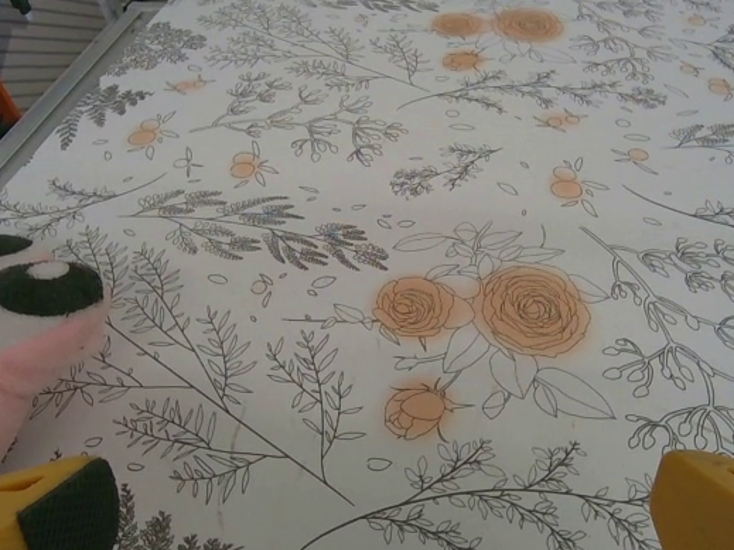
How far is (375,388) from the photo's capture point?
0.178 meters

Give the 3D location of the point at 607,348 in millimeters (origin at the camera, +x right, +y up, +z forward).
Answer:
(80, -25, 185)

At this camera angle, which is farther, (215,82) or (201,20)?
(201,20)

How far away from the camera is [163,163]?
9.93 inches

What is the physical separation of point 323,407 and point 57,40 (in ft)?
1.157

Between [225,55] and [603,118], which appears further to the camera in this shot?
[225,55]

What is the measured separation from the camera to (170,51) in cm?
31.4

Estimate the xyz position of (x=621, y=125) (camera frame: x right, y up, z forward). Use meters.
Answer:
(0.119, 0.070, 0.259)

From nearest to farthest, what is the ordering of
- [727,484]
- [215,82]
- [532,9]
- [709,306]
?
[727,484]
[709,306]
[215,82]
[532,9]

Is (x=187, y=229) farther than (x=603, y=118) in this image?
No

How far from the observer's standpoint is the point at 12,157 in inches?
10.68

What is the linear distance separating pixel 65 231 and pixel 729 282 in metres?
0.257

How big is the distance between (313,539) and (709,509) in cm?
10.4

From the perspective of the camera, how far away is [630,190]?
0.232m

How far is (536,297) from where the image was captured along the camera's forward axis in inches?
7.82

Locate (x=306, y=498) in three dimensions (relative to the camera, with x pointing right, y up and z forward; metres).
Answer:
(-0.017, -0.063, 0.157)

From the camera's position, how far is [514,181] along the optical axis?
9.33 inches

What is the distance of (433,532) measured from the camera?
15.1cm

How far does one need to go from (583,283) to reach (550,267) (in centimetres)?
1.3

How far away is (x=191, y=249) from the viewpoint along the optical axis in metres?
0.219

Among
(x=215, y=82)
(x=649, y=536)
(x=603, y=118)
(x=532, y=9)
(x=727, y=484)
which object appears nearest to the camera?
(x=727, y=484)

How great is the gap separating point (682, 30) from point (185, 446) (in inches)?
13.13

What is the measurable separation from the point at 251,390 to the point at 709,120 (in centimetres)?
24.0
